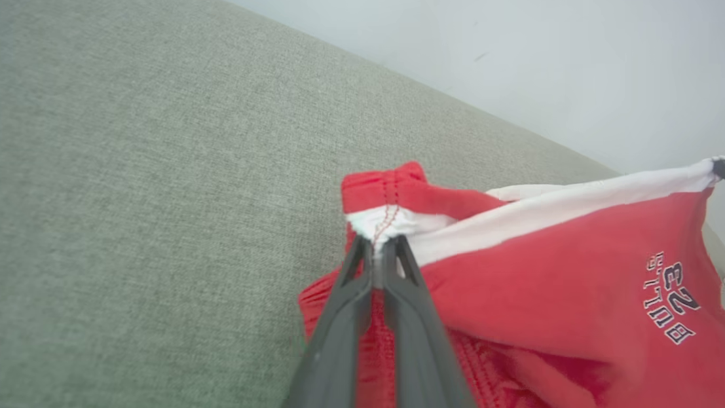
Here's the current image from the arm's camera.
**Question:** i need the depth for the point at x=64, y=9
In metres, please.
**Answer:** Approximately 0.179m.

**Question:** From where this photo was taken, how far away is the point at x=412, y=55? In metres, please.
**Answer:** Approximately 0.460m.

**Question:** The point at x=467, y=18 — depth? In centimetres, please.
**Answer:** Approximately 42.3cm.

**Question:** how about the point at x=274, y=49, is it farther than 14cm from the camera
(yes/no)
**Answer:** Yes.

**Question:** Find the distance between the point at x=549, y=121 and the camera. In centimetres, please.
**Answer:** Approximately 52.8cm.

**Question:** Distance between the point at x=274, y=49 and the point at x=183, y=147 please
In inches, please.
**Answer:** Approximately 4.8in.

